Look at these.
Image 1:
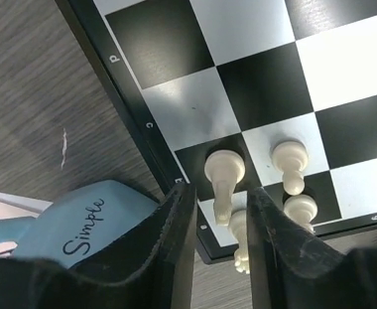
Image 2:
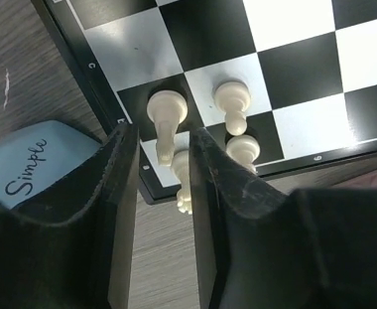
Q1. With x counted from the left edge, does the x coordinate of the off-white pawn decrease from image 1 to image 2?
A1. yes

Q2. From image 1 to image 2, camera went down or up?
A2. down

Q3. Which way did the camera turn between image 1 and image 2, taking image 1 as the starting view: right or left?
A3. right

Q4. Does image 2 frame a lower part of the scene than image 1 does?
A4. yes

